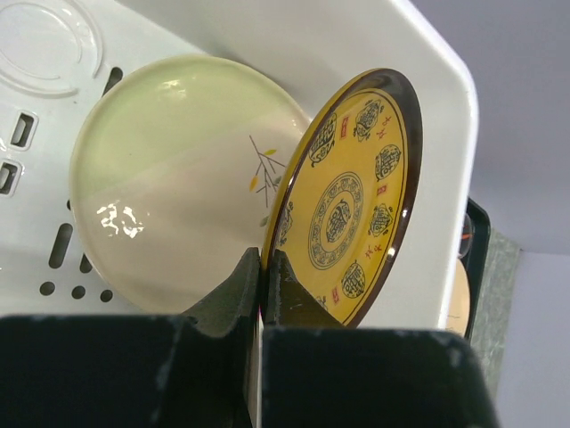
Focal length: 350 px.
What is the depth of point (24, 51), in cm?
21.3
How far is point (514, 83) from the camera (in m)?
0.289
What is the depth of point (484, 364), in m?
0.683
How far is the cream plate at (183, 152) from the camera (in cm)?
26.2
